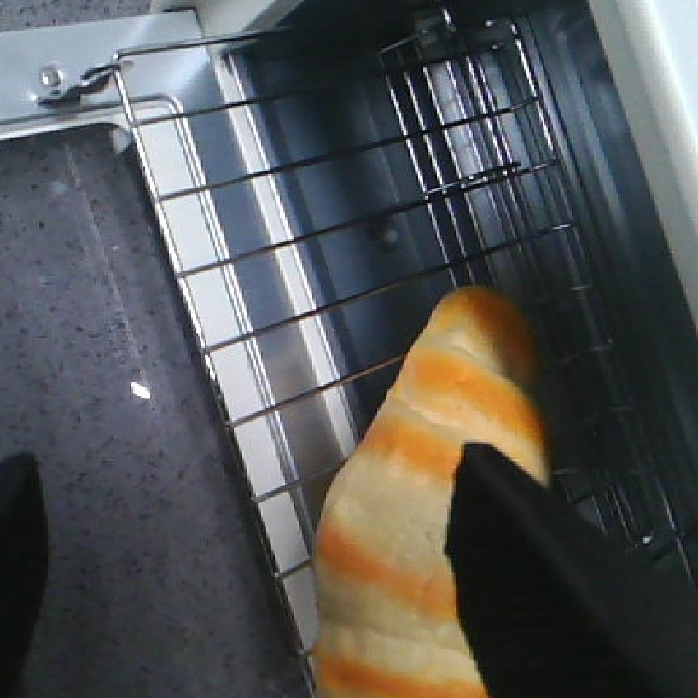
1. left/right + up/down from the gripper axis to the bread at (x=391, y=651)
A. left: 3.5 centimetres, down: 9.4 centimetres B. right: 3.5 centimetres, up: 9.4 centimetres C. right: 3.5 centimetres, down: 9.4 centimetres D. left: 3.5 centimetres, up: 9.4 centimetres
C.
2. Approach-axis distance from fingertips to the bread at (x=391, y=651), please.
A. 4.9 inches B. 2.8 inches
B.
